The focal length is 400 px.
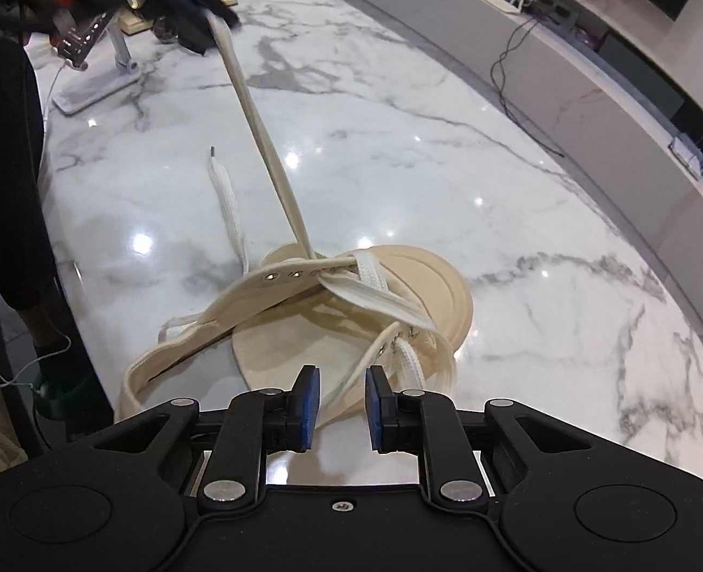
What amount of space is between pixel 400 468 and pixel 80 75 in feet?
1.819

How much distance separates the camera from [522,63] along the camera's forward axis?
125.0cm

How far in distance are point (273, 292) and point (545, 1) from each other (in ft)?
5.718

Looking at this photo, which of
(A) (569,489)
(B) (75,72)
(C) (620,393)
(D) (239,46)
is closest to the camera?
(A) (569,489)

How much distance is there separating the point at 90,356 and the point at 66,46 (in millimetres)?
340

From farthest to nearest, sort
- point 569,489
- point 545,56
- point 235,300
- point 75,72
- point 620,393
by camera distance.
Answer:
point 545,56
point 75,72
point 620,393
point 235,300
point 569,489

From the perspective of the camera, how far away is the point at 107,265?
0.274 m

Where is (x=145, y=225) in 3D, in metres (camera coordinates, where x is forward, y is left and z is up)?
(0.300, 0.169, 0.050)

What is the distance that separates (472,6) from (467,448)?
5.603 feet

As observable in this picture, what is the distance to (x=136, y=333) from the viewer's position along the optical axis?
0.836 feet

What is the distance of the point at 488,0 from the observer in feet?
4.016

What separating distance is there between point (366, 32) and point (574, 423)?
62.4cm

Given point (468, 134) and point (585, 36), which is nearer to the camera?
point (468, 134)

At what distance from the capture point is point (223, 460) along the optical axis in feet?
0.219

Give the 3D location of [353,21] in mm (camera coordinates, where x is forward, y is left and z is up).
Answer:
(583, -6, 451)

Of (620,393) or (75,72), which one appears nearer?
(620,393)

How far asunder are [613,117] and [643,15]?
1.593ft

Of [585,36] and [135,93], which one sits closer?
[135,93]

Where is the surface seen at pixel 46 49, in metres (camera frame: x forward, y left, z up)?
(0.399, 0.463, 0.358)

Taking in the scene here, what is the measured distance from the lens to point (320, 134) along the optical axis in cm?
40.1

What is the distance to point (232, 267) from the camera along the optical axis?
300 millimetres

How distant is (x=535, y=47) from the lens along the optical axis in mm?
1173

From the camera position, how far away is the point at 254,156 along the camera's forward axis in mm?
365
